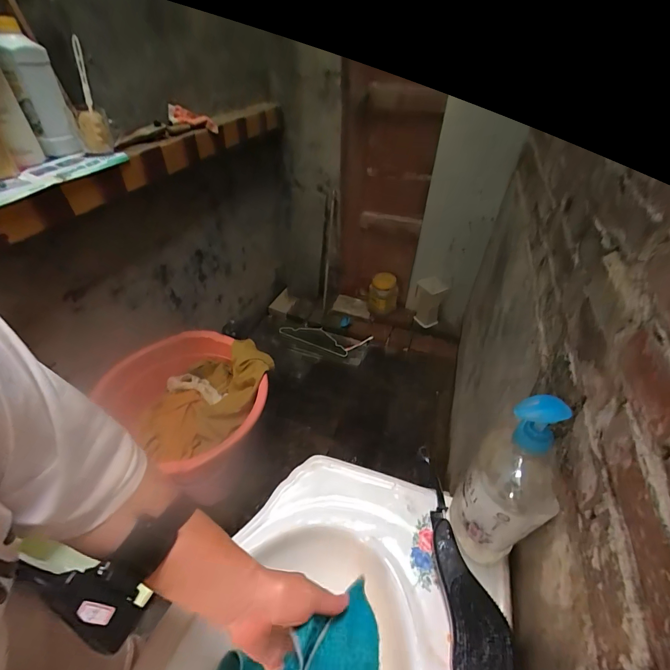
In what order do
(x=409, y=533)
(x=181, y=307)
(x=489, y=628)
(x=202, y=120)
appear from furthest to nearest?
(x=181, y=307), (x=202, y=120), (x=409, y=533), (x=489, y=628)

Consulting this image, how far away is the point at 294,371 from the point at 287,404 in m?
0.178

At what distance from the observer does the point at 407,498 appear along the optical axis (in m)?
0.532

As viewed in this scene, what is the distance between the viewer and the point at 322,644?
0.342 metres

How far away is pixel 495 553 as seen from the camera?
0.457 m

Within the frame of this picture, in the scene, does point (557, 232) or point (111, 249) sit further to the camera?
point (111, 249)

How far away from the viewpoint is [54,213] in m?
0.802

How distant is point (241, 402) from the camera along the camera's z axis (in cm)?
102.7

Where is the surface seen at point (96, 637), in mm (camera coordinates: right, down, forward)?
(-180, 228, 254)

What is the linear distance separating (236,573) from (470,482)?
0.992ft

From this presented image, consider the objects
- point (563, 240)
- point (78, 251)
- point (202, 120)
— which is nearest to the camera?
point (563, 240)

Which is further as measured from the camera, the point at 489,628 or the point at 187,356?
the point at 187,356

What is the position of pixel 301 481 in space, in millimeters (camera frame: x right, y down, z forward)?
(-55, 241, 552)

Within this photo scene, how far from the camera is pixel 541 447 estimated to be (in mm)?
363

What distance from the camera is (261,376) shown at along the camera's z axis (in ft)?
3.333

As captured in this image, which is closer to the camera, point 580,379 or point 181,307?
point 580,379

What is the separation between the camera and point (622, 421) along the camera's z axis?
0.328 metres

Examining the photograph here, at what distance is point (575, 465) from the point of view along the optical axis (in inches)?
15.52

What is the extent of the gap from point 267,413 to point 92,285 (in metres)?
0.859

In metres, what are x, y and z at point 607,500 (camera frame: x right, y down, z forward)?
(0.258, 0.157, 0.318)

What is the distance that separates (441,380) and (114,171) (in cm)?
149.0

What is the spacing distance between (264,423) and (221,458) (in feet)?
0.718

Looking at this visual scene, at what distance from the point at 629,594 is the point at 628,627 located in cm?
2.1
